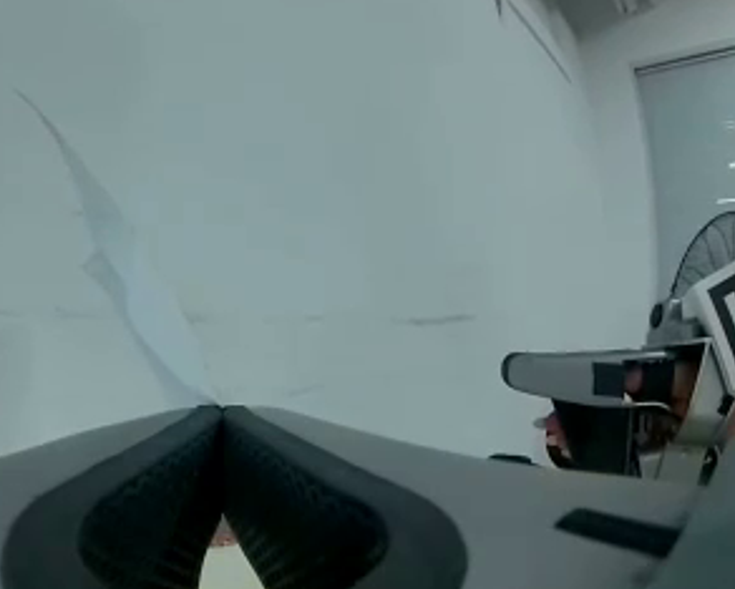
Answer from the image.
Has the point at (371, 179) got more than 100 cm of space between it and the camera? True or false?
false
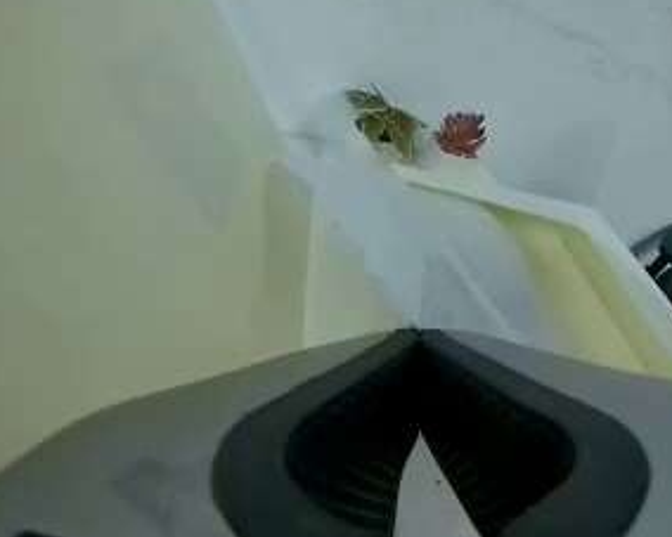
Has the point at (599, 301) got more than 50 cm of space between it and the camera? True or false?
false
